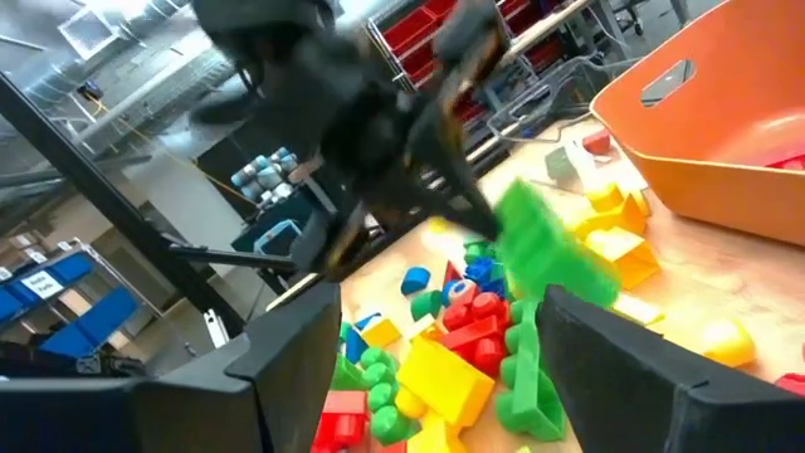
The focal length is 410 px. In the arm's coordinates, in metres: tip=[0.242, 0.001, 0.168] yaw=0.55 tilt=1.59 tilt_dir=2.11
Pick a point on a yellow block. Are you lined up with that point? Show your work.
Yellow block: pixel (440, 378)
Where the gripper would land if lowered straight down: below the image
Gap right in the image ≈ -0.076 m
Gap up in the image ≈ 0.142 m
Image right, in the arm's axes = (cos(yaw), sin(yaw)) = (cos(0.55), sin(0.55)) = (0.853, 0.523)
Image up, in the arm's axes = (-sin(yaw), cos(yaw)) = (-0.523, 0.853)
Move = gap right · image right + gap up · image up = -0.076 · (0.853, 0.523) + 0.142 · (-0.523, 0.853) = (-0.139, 0.081) m
Goal = tip + move = (0.242, 0.001) + (-0.139, 0.081) = (0.103, 0.082) m
Distance to move = √((-0.139)² + 0.081²) = 0.161 m
Lined up (within 0.02 m)? 0.161 ≥ 0.02, so no
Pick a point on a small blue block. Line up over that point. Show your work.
Small blue block: pixel (418, 276)
Where the gripper would land if lowered straight down: below the image
Gap right in the image ≈ -0.110 m
Gap up in the image ≈ 0.402 m
Image right, in the arm's axes = (cos(yaw), sin(yaw)) = (cos(0.55), sin(0.55)) = (0.853, 0.523)
Image up, in the arm's axes = (-sin(yaw), cos(yaw)) = (-0.523, 0.853)
Move = gap right · image right + gap up · image up = -0.110 · (0.853, 0.523) + 0.402 · (-0.523, 0.853) = (-0.304, 0.285) m
Goal = tip + move = (0.242, 0.001) + (-0.304, 0.285) = (-0.062, 0.286) m
Distance to move = √((-0.304)² + 0.285²) = 0.417 m
Lined up before the move (within 0.02 m)? 0.417 ≥ 0.02, so no
